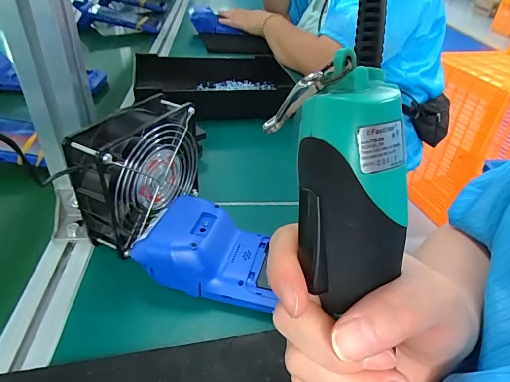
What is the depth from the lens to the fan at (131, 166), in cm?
36.1
